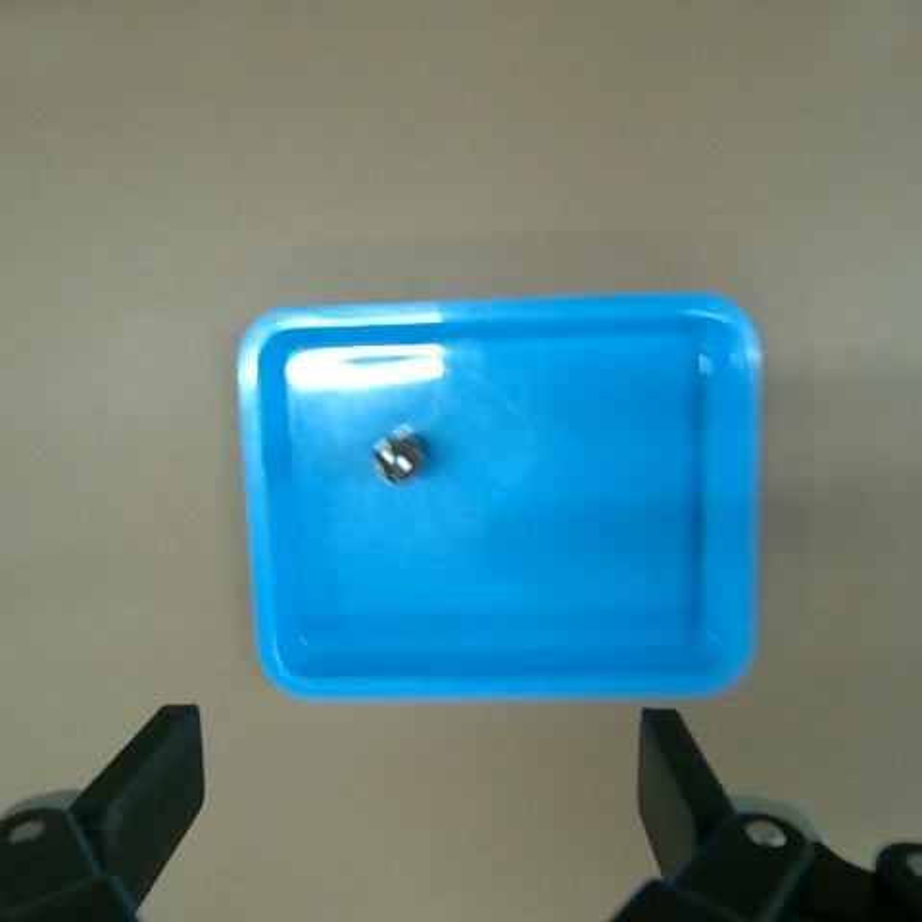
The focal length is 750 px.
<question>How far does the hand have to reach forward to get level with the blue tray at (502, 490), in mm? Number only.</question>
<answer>354</answer>
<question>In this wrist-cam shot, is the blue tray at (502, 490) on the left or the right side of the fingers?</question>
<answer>right</answer>
